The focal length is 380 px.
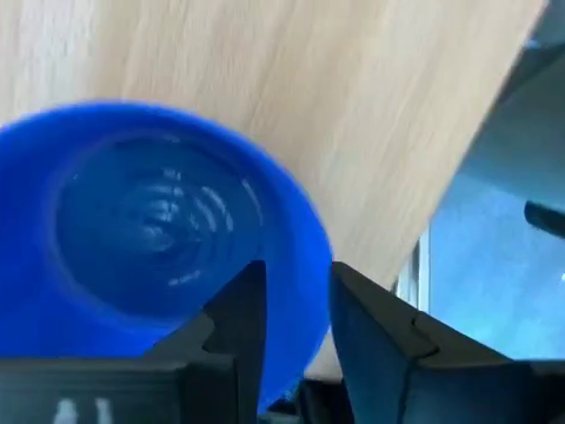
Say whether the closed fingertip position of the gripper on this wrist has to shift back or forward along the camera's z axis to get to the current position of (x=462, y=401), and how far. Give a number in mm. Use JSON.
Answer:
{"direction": "back", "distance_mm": 61}

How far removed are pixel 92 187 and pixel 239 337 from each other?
0.101 metres

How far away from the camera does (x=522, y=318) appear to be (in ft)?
4.629

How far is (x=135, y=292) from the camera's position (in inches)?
6.11

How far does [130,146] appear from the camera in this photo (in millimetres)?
133

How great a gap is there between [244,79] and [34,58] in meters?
0.070

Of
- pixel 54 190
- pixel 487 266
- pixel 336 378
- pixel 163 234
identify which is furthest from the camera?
pixel 487 266

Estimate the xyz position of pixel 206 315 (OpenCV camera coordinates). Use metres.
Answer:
(-0.014, 0.019, 0.070)

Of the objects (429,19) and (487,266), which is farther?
(487,266)

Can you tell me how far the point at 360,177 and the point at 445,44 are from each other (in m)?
0.057

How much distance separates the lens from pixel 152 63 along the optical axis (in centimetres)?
12.9

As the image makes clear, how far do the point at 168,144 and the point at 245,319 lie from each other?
8.6 cm

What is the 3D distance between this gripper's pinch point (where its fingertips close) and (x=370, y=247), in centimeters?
6.8

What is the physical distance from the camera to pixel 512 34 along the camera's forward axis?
0.143m

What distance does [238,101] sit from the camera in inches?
5.44

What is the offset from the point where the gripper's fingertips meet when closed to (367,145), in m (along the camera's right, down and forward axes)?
(0.027, -0.046, 0.042)

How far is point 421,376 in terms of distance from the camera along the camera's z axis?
57mm

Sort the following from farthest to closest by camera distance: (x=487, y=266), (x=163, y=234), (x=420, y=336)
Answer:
(x=487, y=266), (x=163, y=234), (x=420, y=336)

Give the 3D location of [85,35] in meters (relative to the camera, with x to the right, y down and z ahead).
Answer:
(-0.065, -0.058, 0.123)

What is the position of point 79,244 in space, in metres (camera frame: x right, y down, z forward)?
(-0.079, 0.013, 0.144)

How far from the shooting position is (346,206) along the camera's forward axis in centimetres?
16.1

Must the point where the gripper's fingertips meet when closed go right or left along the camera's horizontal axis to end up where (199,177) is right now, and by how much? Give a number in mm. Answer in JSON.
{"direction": "left", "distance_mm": 37}

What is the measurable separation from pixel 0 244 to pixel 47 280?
26 millimetres

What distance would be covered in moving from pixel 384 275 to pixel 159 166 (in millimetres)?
108

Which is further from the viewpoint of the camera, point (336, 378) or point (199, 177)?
point (336, 378)

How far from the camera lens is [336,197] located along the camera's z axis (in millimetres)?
159
